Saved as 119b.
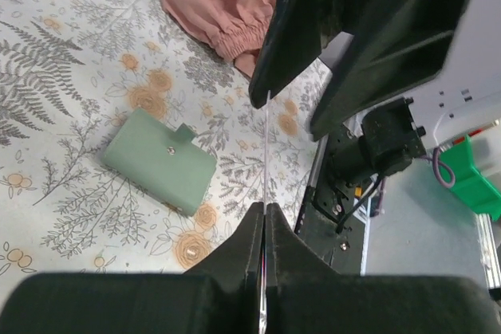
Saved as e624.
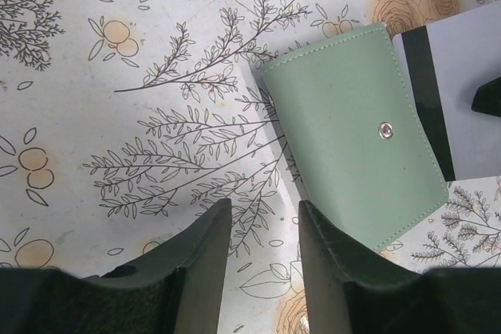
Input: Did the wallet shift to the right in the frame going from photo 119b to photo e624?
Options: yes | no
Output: yes
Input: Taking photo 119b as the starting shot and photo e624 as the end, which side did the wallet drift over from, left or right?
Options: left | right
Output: left
